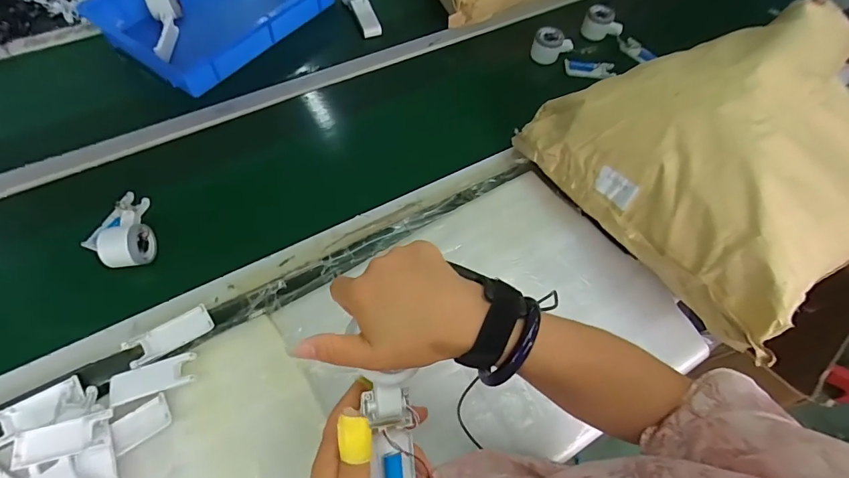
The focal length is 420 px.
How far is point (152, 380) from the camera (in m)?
0.519
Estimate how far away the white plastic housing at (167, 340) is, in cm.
56.5
